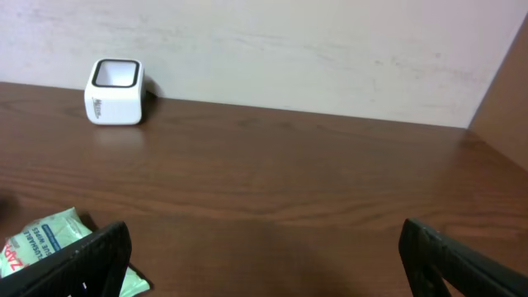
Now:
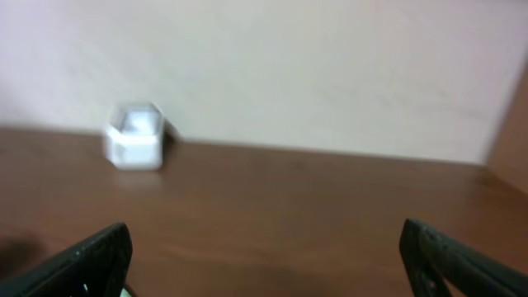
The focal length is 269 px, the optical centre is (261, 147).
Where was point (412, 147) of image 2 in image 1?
[402, 109]
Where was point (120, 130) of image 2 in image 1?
[95, 83]
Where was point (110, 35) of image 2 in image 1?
out of view
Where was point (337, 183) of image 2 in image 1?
[325, 143]
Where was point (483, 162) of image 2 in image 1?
[469, 127]
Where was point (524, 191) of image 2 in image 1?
[505, 155]
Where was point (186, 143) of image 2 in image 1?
[170, 100]
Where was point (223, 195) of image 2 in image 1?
[208, 152]
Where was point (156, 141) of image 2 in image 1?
[135, 94]
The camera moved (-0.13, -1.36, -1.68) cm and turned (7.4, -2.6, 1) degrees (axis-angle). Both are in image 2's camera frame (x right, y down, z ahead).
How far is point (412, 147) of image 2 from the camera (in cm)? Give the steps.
In image 1: (402, 109)
Lens distortion: small
With the camera's turn undone = (402, 109) rotated by (-7.4, 2.6, -1) degrees = (416, 141)
Parallax in y = 141 − 147 = -6 px, too small to triangulate
Depth by eye ≈ 60.1 cm
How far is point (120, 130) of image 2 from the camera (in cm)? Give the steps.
In image 1: (95, 83)
Lens distortion: small
With the camera's turn undone = (95, 83) rotated by (-7.4, 2.6, -1) degrees = (114, 123)
Parallax in y = 123 − 130 = -7 px, too small to triangulate
Depth by eye ≈ 47.4 cm
